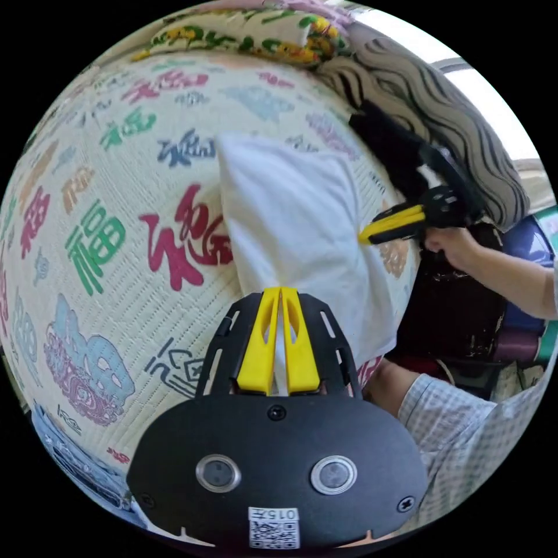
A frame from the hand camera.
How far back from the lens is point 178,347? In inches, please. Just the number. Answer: 6
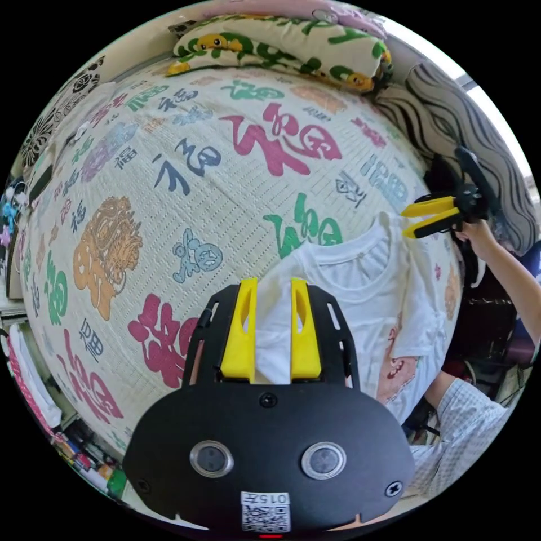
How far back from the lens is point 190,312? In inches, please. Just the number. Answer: 7
